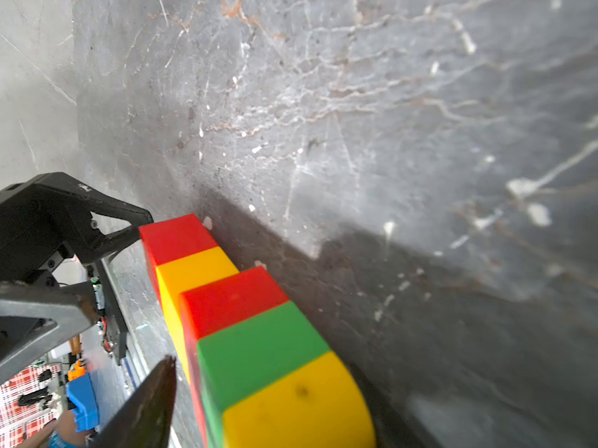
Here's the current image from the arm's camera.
[request] Estimate the left/right move needed to align the gripper with the yellow brick located at <305, 419>. [meters]
[reply] Right: 0.010 meters.
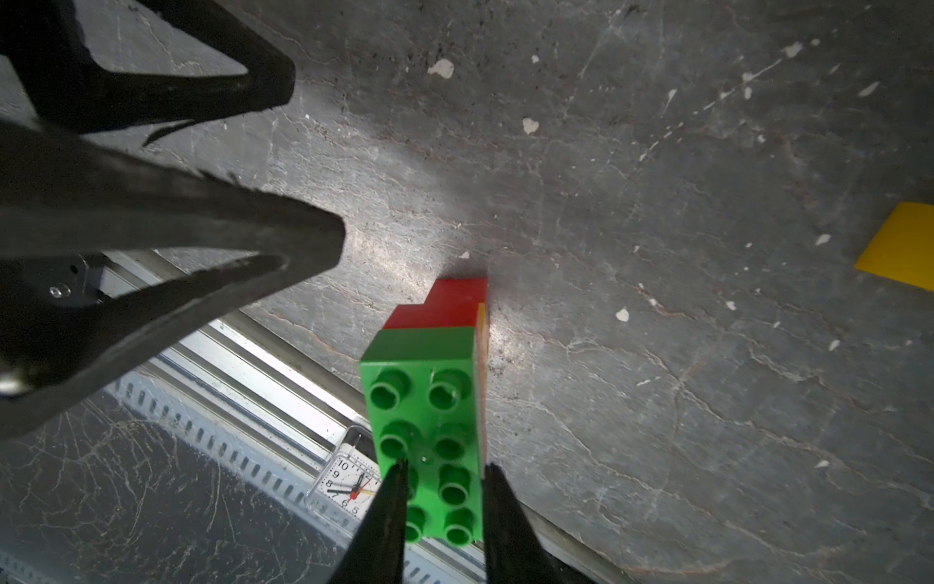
[request] Estimate the left/right move needed to align the gripper with the green brick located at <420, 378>. [meters]
[reply] Left: 0.009 meters.
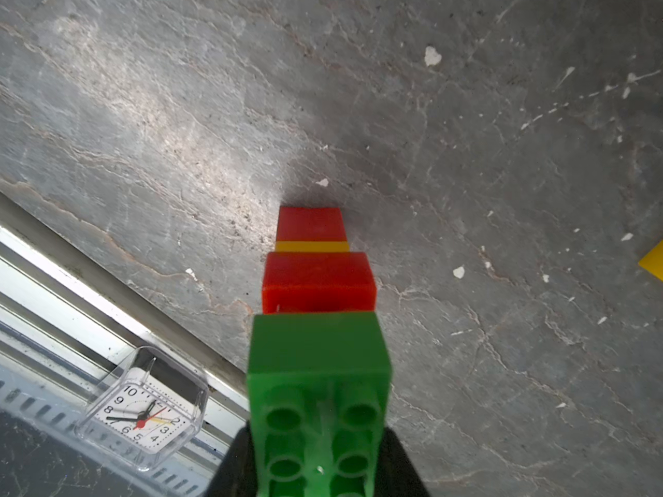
[request] Estimate the left/right move needed to align the gripper with the clock. [meters]
[reply] Left: 0.111 meters.
